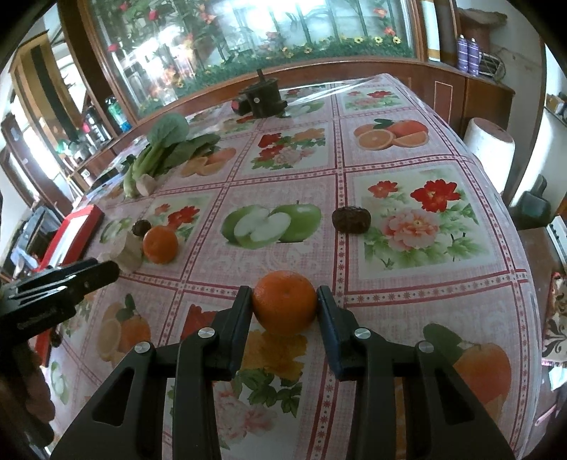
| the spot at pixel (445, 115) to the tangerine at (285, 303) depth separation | 68.5 cm |
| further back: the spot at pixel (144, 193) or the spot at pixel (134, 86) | the spot at pixel (134, 86) |
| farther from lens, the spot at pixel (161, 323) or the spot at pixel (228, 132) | the spot at pixel (228, 132) |
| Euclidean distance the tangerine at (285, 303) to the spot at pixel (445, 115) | 130.6 cm |
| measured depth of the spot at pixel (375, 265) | 12.6 cm |
